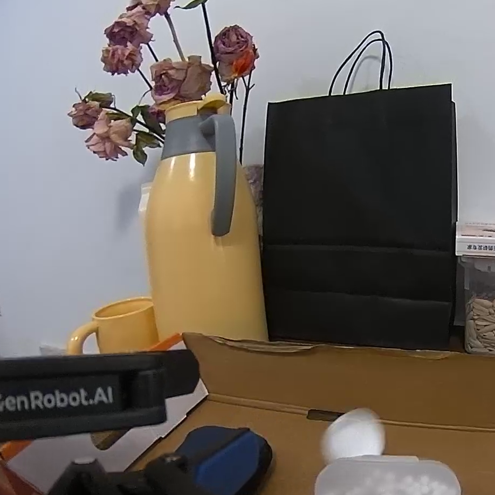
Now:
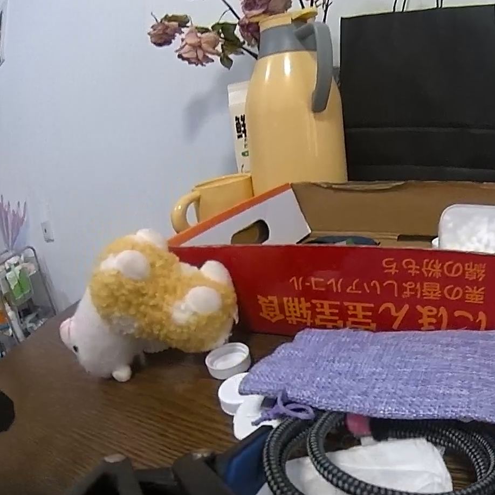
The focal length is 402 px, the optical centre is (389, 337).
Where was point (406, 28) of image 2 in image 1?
[342, 117]
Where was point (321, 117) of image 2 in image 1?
[225, 242]
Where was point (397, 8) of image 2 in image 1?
[334, 90]
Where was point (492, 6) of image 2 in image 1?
[447, 86]
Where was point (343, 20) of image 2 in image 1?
[270, 105]
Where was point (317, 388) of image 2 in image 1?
out of view
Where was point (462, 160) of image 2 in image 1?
[404, 289]
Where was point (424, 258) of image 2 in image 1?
out of view
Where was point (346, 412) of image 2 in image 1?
out of view
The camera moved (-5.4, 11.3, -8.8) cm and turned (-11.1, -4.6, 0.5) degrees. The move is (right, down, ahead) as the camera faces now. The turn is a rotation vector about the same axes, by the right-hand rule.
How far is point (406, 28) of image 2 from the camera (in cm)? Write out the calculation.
Match in image 1: (342, 117)
Lens distortion: too large to triangulate
Estimated depth ~ 47.3 cm
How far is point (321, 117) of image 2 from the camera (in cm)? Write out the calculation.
Match in image 1: (225, 242)
Lens distortion: too large to triangulate
Estimated depth ~ 46.4 cm
